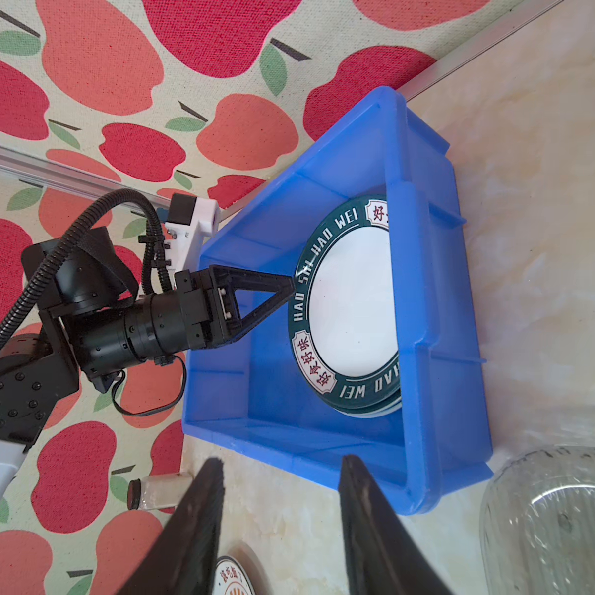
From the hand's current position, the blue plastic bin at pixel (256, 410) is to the left.
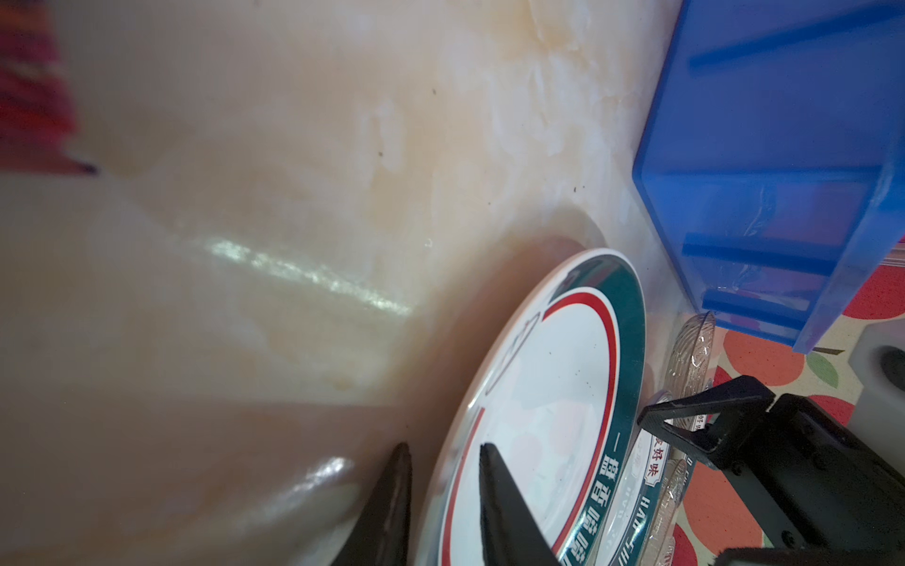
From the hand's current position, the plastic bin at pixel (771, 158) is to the right.
